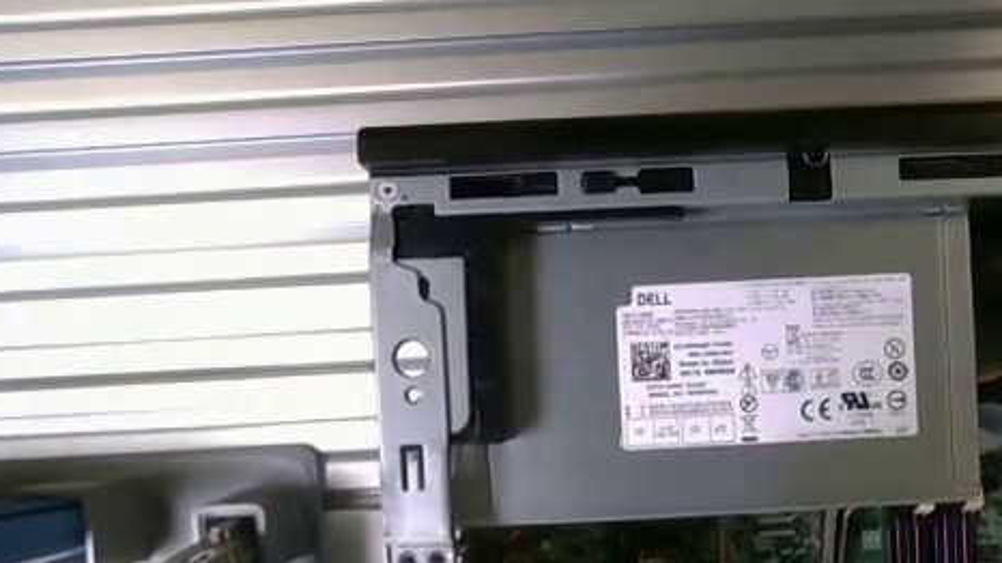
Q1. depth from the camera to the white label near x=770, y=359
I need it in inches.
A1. 8.7in

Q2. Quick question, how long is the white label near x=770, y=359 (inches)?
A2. 3.0in

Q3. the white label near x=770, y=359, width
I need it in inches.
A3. 1.7in

